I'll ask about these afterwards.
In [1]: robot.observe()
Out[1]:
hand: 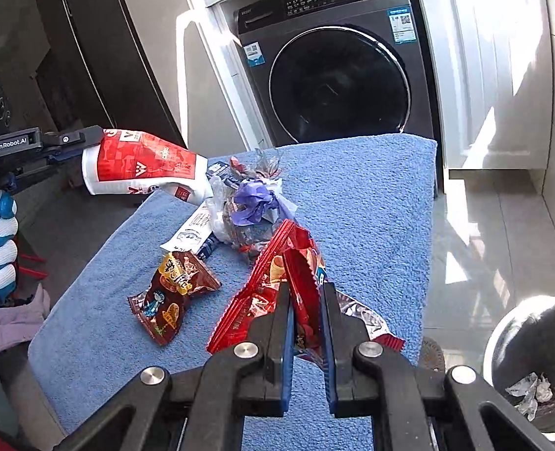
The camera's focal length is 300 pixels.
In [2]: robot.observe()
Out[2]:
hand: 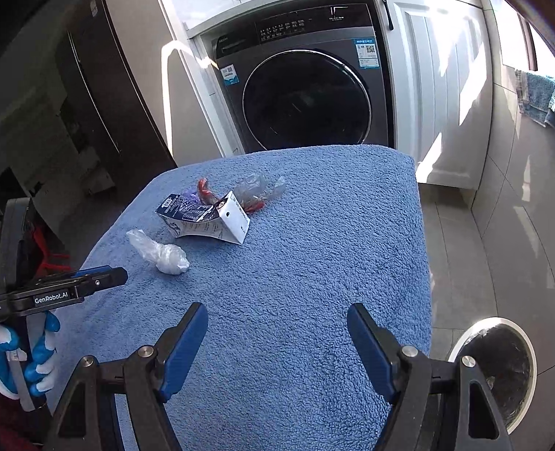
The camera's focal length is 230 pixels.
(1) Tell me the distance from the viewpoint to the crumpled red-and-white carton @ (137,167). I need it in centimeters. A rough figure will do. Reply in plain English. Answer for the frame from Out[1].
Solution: It's roughly 25 centimeters from the lens.
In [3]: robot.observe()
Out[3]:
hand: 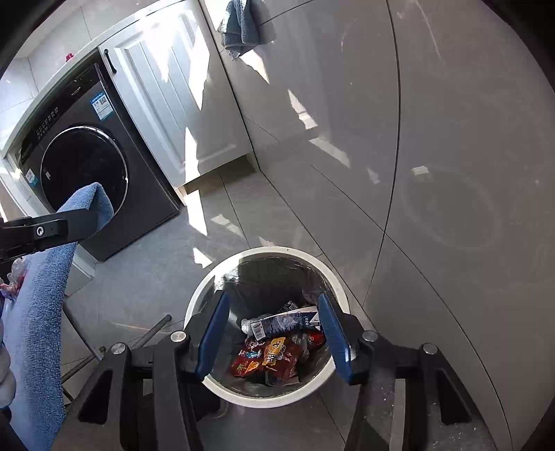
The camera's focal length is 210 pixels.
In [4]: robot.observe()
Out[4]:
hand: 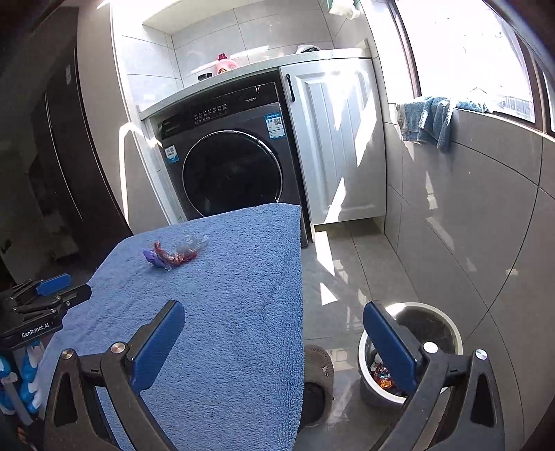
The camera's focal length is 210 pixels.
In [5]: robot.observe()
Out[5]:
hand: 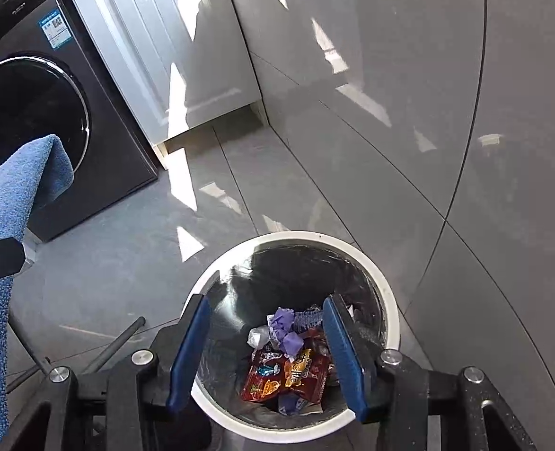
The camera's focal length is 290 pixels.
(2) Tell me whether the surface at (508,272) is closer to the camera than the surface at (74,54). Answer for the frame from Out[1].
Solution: yep
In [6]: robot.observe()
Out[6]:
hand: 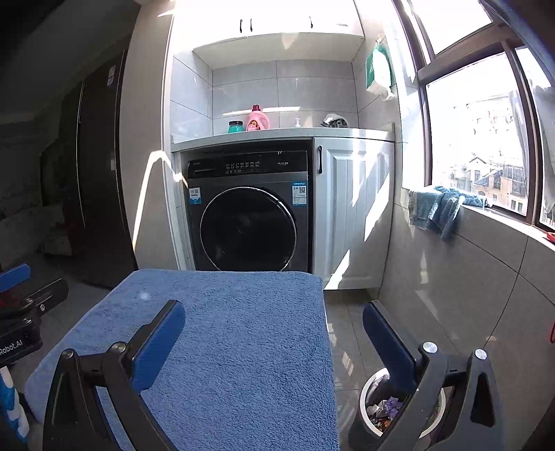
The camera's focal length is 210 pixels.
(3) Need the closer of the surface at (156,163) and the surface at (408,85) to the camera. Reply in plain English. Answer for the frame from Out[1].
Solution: The surface at (156,163) is closest.
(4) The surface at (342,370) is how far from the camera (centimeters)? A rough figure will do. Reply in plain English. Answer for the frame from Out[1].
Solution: It's about 7 centimeters away.
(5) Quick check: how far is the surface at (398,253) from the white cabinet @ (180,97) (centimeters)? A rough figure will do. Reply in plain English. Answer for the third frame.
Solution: Around 86 centimeters, point to point.
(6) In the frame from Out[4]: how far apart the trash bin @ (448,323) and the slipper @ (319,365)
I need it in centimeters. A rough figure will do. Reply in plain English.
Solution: Around 38 centimeters.
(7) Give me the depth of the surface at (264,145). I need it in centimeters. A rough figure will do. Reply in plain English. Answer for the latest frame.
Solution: The camera is 92 centimeters from the surface at (264,145).
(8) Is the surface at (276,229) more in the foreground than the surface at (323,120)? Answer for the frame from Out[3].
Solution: nope
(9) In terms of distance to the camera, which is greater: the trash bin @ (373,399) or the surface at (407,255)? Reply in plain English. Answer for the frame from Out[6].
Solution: The surface at (407,255) is further.
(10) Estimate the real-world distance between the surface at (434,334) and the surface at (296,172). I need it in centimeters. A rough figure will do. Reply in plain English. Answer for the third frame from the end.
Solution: Roughly 83 centimeters.
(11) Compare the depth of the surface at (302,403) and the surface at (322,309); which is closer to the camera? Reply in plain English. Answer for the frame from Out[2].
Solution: The surface at (302,403) is closer to the camera.
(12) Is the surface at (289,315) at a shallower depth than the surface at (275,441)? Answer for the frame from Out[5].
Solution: nope
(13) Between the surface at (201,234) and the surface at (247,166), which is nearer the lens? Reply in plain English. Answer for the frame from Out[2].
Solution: The surface at (201,234) is the nearer one.
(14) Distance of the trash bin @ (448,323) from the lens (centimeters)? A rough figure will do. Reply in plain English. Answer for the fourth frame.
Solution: It's roughly 34 centimeters from the lens.
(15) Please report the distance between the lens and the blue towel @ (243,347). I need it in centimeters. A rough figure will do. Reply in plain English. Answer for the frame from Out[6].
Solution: Close to 34 centimeters.
